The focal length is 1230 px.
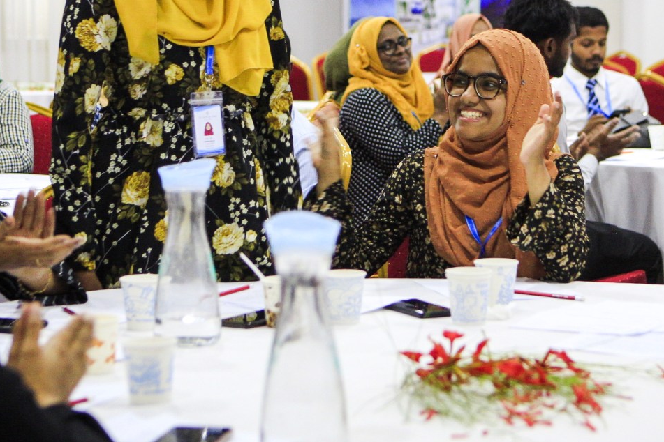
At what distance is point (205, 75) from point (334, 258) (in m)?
0.53

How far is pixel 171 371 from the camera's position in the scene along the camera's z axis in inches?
63.3

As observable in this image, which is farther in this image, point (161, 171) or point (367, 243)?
point (367, 243)

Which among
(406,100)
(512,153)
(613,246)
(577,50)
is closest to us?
(512,153)

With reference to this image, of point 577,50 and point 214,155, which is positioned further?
point 577,50

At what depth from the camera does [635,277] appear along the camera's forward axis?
3.69 m

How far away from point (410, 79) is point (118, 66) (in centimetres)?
269

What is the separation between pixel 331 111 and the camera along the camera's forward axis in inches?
95.0

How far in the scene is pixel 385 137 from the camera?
4065 millimetres

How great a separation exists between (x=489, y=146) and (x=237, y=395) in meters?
1.25

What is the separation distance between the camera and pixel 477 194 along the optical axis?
106 inches

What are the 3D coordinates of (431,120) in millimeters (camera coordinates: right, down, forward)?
(342, -346, 4185)

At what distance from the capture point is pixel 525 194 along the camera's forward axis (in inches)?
104

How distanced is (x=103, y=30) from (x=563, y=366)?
1.31m

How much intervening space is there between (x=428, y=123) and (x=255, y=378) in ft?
8.20

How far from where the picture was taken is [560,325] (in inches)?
79.0

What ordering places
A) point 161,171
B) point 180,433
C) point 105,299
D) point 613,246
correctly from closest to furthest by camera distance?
point 180,433 < point 161,171 < point 105,299 < point 613,246

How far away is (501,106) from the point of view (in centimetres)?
273

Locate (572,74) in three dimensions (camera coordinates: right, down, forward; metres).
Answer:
(1.12, -0.69, 5.66)

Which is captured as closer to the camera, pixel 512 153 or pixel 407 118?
pixel 512 153

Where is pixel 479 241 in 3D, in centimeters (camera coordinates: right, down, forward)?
(32, 4, 264)

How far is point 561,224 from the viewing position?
2455 mm

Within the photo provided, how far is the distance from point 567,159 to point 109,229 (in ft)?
3.22
